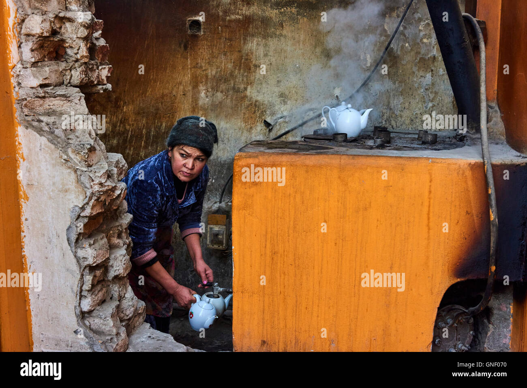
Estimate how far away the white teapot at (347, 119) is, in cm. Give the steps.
Edge pixels: (322, 110), (372, 110)
Real size ≈ 37.2 cm
Size in the image = 372 − 322 = 50 px
Focal length ≈ 500 px
Depth = focal length × real size ÷ size in the image = 500 × 37.2 ÷ 50 = 372.0 cm
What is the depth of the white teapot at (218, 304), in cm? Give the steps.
Edge pixels: (201, 297), (232, 297)
Real size ≈ 22.0 cm
Size in the image = 232 − 201 = 31 px
Depth = focal length × real size ÷ size in the image = 500 × 22.0 ÷ 31 = 354.8 cm
